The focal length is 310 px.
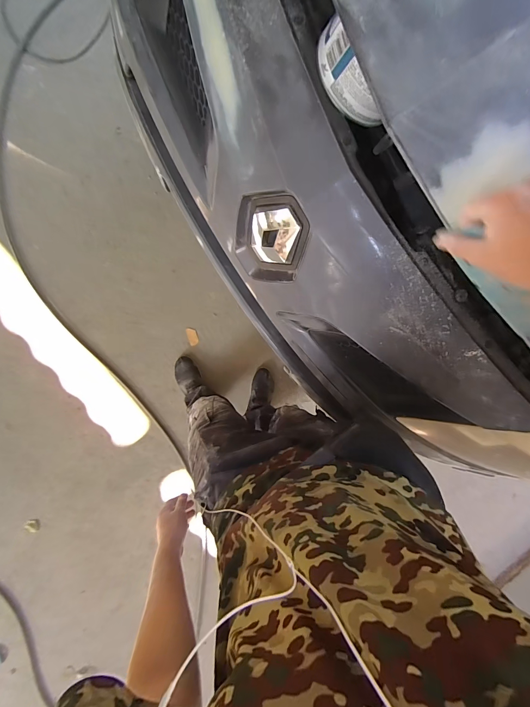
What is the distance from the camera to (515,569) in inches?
58.45

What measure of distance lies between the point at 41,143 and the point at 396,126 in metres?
1.40

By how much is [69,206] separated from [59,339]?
1.761 ft

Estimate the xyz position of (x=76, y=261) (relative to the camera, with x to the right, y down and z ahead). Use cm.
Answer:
(-72.9, -35.7, 118.2)

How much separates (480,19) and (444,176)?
0.414 ft

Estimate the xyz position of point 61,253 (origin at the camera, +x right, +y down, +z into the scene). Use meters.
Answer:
(-0.773, -0.380, 1.163)

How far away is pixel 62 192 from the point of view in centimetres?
117.8

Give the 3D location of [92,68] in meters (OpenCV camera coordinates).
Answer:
(-0.611, -1.005, 1.081)

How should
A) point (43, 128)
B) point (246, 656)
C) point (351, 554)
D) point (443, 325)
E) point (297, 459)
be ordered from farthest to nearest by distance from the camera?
point (43, 128) > point (297, 459) > point (443, 325) > point (351, 554) > point (246, 656)

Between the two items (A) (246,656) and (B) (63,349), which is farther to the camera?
(B) (63,349)

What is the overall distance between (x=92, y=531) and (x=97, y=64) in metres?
1.77

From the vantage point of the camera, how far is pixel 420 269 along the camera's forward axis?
0.44 metres

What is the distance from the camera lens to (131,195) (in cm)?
120.9

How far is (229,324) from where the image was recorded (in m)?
1.28

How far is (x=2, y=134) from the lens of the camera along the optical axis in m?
1.12

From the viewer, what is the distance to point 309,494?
0.39 metres

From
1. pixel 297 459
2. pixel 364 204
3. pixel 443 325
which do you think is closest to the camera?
pixel 364 204

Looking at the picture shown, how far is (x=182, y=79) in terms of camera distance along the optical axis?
52.5 cm

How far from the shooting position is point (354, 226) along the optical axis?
435 millimetres

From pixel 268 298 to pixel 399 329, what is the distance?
0.829ft

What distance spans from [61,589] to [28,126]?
5.932 feet

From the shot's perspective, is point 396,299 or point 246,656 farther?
point 396,299

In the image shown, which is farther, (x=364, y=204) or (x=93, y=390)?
(x=93, y=390)
